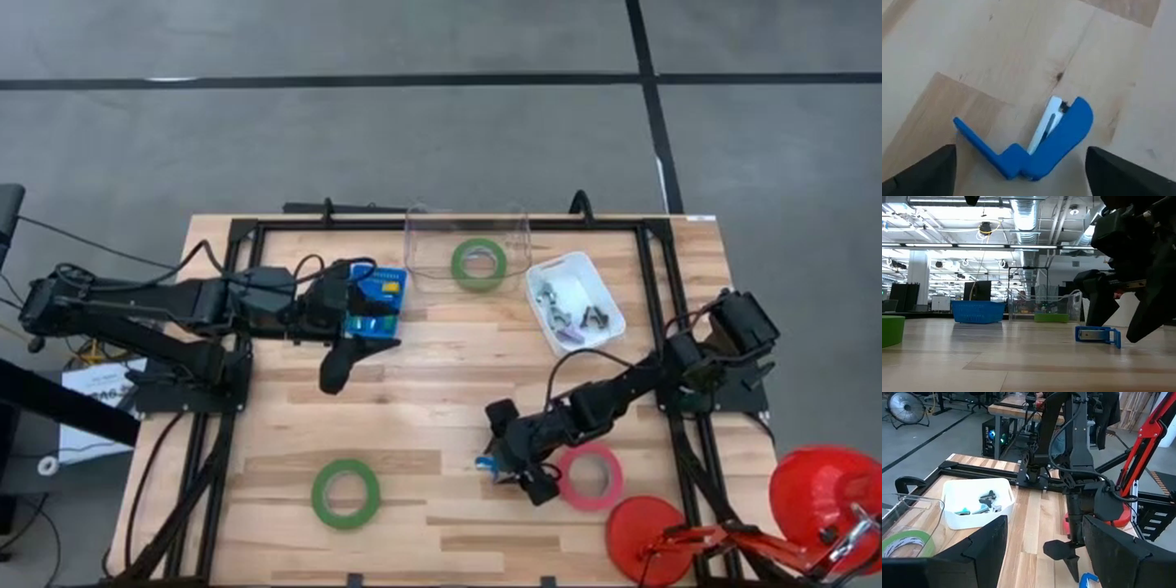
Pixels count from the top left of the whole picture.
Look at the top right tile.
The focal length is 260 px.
Q1. what's the in-plane offset to the small blue plastic staple remover seen at (1034,145) from the tool tip's line
A1. 0.4 cm right and 0.5 cm up

Q2. What's the camera depth reading for the small blue plastic staple remover seen at (1034,145)?
A2. approximately 10.6 cm

